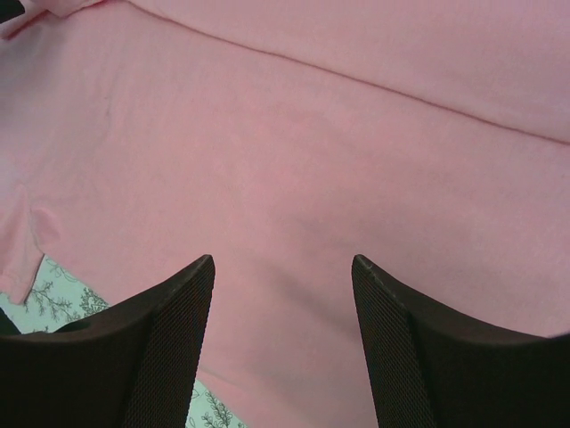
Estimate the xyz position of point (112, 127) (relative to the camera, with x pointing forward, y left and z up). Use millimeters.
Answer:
(291, 144, 75)

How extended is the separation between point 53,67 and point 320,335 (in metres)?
0.348

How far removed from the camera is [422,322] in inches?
3.10

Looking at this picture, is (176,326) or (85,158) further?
(85,158)

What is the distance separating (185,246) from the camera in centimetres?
25.0

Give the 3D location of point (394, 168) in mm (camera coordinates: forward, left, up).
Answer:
(191, -60, 27)

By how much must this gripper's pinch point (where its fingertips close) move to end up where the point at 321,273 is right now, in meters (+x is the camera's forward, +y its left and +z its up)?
(0.056, -0.022, -0.013)

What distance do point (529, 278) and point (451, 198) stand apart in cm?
5.1

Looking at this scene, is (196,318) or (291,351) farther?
(291,351)

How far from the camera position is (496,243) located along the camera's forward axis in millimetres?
168

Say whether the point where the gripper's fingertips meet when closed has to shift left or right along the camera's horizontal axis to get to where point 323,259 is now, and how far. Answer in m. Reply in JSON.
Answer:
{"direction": "right", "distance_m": 0.024}

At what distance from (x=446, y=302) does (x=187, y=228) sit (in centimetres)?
17.2

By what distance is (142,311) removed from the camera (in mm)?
86

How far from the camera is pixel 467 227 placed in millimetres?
174

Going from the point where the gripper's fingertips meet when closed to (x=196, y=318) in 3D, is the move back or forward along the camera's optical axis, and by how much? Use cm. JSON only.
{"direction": "back", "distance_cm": 2.9}

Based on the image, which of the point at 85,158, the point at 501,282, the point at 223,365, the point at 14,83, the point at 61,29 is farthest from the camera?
the point at 14,83

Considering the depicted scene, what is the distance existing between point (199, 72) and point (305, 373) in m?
0.216

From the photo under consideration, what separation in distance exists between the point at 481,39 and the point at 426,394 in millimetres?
179

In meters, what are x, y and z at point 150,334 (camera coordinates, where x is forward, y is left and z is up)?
(0.081, 0.031, -0.027)

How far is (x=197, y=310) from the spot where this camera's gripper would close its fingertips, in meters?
0.042

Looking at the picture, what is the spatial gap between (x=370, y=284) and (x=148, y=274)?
19.9cm

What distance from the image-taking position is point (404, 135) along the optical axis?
18.9 cm

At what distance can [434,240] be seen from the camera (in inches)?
7.08

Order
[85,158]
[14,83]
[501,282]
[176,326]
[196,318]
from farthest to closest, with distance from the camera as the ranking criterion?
[14,83], [85,158], [501,282], [196,318], [176,326]

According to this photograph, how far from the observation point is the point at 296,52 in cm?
22.0

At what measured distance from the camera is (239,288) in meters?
0.229

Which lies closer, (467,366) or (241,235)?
(467,366)
